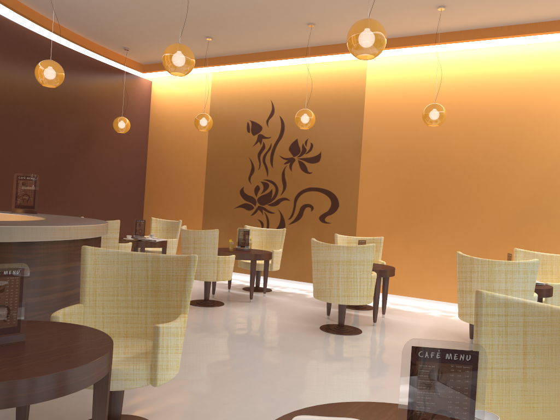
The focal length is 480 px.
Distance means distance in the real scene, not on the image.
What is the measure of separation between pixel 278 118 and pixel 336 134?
1.16 m

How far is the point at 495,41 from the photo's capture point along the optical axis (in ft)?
22.4

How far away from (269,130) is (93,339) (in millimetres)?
6898

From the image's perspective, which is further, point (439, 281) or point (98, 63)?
point (98, 63)

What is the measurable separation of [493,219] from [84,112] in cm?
696

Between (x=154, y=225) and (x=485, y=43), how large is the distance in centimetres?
624

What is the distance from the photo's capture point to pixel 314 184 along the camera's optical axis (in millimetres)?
8288

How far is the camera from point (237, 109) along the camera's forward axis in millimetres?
9068

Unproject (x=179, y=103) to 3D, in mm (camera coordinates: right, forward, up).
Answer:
(-2009, 9707, 2140)

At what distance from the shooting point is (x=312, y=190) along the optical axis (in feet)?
27.2

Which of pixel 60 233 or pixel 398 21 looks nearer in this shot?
pixel 60 233

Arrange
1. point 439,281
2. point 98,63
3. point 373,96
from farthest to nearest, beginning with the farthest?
point 98,63 > point 373,96 > point 439,281

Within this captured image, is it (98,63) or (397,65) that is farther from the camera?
(98,63)

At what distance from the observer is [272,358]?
427 centimetres

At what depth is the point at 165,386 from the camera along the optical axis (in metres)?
3.46

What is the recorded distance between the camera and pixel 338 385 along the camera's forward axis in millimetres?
3702

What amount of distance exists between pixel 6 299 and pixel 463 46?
6953 millimetres

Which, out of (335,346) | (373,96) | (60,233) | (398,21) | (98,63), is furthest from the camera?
(98,63)

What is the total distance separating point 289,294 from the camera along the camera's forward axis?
7.59 metres

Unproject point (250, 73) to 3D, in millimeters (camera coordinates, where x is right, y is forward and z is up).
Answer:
(-550, 8956, 2520)

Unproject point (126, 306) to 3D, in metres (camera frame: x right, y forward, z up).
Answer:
(-0.95, 3.01, -0.60)

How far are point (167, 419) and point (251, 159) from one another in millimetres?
6335

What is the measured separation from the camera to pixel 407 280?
24.7 ft
